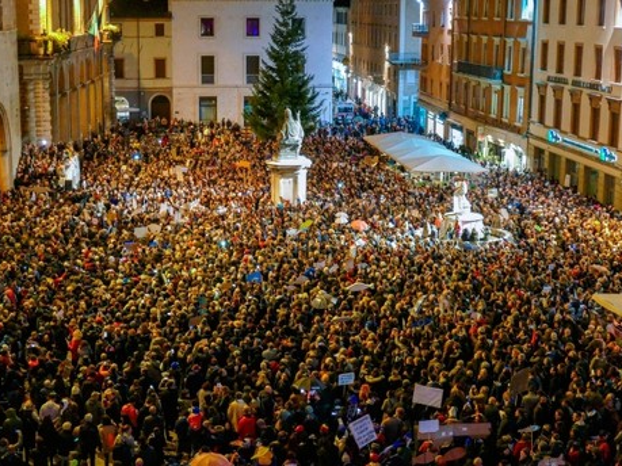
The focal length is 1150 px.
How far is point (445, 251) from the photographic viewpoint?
3129 centimetres

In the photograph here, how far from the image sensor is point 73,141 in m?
55.4

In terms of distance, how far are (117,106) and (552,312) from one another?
190ft

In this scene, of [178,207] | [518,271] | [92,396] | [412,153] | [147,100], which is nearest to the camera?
[92,396]

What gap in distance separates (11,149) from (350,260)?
20.9m

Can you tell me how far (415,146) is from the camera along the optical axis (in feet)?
151

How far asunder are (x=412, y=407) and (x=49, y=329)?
7.20m

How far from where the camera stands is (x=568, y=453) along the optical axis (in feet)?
53.9

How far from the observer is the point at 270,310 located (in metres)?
23.5

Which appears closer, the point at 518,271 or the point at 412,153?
the point at 518,271

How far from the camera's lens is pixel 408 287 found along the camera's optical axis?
25.6 meters

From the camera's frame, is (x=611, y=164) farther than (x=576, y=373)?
Yes

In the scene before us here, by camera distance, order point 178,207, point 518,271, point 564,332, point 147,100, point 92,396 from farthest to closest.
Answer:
point 147,100, point 178,207, point 518,271, point 564,332, point 92,396

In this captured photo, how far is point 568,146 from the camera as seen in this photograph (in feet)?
164

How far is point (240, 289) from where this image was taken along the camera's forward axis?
81.7ft

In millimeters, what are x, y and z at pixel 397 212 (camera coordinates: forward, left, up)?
(36337, -2723, 660)

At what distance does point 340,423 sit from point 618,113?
30395 millimetres

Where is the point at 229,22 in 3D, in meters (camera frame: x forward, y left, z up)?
(76.11, 5.38, 13.94)

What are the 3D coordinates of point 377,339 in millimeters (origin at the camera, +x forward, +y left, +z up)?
(21541, -1236, -1983)

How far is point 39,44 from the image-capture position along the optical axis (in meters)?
47.8

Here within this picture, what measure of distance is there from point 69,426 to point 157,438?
1325 millimetres

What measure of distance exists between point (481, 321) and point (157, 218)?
1452cm

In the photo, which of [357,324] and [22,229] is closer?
[357,324]
